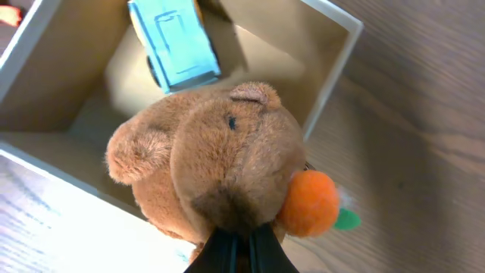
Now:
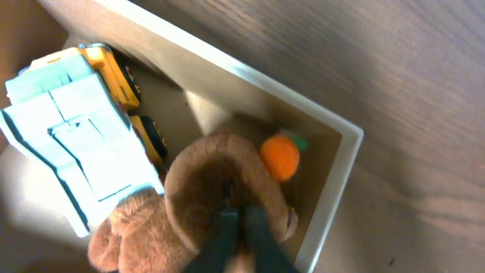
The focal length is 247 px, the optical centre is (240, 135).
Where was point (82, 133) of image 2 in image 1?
[172, 24]
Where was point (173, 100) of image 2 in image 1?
[225, 31]
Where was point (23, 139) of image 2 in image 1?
[142, 22]
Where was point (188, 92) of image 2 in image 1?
[236, 25]
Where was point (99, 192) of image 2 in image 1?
[179, 68]
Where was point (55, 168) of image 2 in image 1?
[155, 48]
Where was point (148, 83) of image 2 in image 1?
[208, 16]
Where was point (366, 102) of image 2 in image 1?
[386, 44]
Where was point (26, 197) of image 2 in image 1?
[123, 90]
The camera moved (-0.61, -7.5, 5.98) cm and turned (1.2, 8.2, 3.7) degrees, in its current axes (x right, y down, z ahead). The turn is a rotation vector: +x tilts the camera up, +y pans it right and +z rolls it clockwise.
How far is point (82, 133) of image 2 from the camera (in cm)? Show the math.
In image 1: (172, 24)
Lens distortion: small
Without the rotation = (172, 24) rotated by (-1.2, -8.2, -3.7) degrees = (126, 30)
Parallax in y = 30 - 133 = -103 px
Pixels from centre = 30 - 135 = -105 px
Depth = (focal length · move down - pixels from centre · move ahead) / parallax = (247 · (-7.5) - (-105) · 5.98) / (-103) = (-1852.5 - (-627.9)) / (-103) = -1224.6 / (-103) = 11.9 cm
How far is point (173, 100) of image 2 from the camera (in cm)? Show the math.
In image 1: (225, 31)
Lens distortion: small
Without the rotation = (225, 31) rotated by (-1.2, -8.2, -3.7) degrees = (183, 37)
Parallax in y = 37 - 100 = -63 px
Pixels from centre = 37 - 135 = -98 px
Depth = (focal length · move down - pixels from centre · move ahead) / parallax = (247 · (-7.5) - (-98) · 5.98) / (-63) = (-1852.5 - (-586.04)) / (-63) = -1266.46 / (-63) = 20.1 cm
